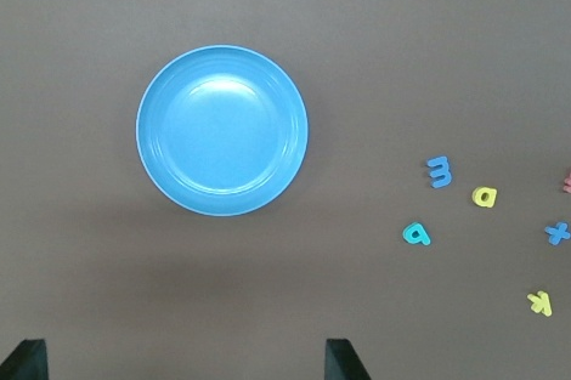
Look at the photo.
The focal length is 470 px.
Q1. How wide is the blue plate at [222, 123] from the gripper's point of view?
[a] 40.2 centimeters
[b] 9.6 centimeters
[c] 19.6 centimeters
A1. [c]

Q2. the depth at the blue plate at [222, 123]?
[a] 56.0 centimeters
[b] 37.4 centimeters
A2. [a]

